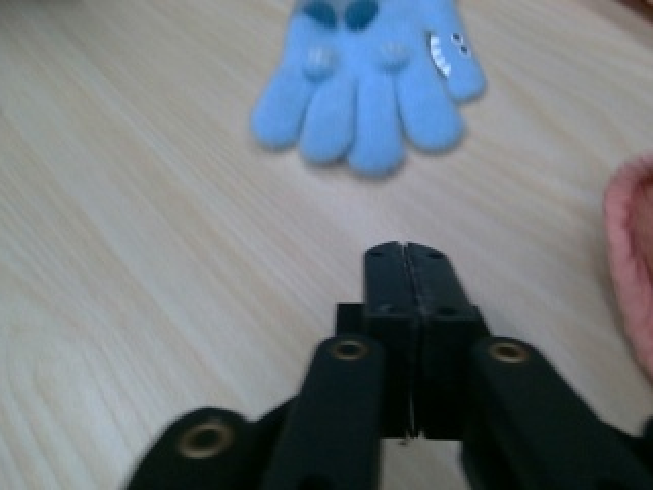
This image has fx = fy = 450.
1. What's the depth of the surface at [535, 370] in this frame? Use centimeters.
6.3 cm
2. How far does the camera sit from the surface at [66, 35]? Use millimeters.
214 mm
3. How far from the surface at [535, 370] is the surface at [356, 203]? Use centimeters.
9.7 cm
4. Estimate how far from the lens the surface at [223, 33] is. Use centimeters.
20.1 cm
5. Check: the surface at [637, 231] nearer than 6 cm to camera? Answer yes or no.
no
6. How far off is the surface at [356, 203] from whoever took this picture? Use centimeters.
15.2 cm
